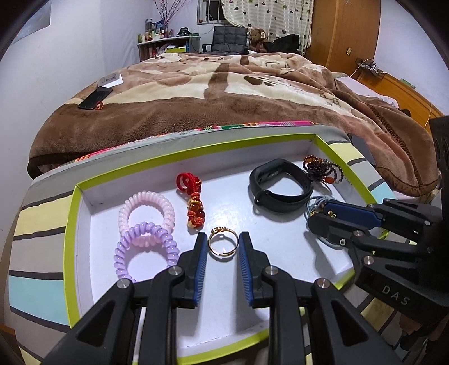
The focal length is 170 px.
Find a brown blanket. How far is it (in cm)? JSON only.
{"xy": [169, 93], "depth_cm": 48.3}
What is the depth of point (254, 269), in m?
0.078
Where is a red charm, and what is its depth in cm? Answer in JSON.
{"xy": [192, 184], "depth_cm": 14.8}
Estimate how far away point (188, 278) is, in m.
0.072
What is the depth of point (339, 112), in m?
0.515
